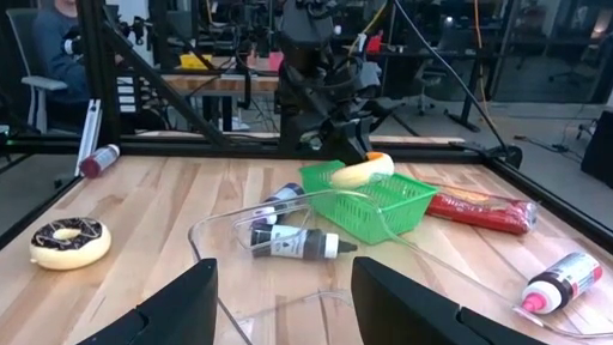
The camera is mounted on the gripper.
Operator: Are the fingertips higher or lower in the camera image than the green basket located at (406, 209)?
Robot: lower
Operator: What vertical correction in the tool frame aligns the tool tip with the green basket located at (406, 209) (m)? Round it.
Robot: 0.11 down
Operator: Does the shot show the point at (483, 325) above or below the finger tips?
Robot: below
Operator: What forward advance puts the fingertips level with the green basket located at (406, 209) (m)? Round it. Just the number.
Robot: 0.34
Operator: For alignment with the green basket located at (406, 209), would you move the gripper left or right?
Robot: right
